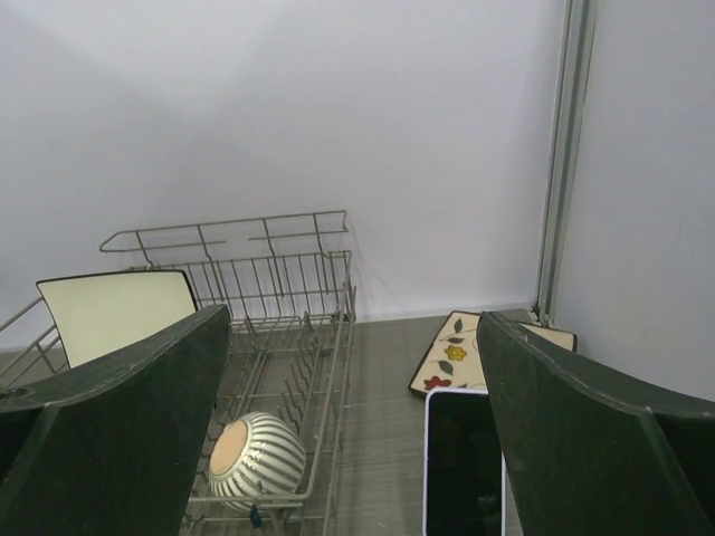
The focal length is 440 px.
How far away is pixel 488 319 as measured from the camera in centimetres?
13.6

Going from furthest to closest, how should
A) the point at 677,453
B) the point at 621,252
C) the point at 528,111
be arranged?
the point at 528,111
the point at 621,252
the point at 677,453

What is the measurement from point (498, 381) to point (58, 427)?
4.12 inches

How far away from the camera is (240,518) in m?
0.496

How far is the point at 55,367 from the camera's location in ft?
2.633

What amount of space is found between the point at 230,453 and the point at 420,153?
1.674ft

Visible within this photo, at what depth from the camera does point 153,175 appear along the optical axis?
2.381 feet

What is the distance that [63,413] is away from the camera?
0.067m

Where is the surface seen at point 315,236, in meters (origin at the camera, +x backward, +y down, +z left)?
(-0.777, -0.056, 0.077)

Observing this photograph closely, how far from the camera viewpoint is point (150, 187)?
28.97 inches

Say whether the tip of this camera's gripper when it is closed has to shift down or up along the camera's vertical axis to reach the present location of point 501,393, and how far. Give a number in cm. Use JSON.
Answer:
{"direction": "down", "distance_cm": 1.8}

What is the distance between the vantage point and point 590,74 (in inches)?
23.77

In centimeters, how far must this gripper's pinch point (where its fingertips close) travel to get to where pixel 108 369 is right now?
7.8

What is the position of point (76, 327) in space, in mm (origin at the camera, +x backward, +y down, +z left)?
(-606, 84, 395)

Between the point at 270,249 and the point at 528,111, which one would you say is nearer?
the point at 528,111

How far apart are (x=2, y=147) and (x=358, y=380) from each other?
2.258 feet

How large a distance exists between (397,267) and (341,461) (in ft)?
1.185

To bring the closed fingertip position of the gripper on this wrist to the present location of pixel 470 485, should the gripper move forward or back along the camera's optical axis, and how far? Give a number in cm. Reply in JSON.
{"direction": "forward", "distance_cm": 24.9}

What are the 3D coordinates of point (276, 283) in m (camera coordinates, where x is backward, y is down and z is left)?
(-0.822, 0.029, 0.155)

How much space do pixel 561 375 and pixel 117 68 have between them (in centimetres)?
75.6

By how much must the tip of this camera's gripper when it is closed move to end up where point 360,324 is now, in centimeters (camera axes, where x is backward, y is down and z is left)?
(-67.0, 8.8, -0.5)

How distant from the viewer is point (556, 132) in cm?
67.5

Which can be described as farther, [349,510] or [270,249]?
[270,249]

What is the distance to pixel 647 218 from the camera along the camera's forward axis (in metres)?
0.499

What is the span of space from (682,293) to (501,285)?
385mm

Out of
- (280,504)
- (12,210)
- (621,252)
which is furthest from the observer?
(12,210)

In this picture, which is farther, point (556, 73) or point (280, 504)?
point (556, 73)
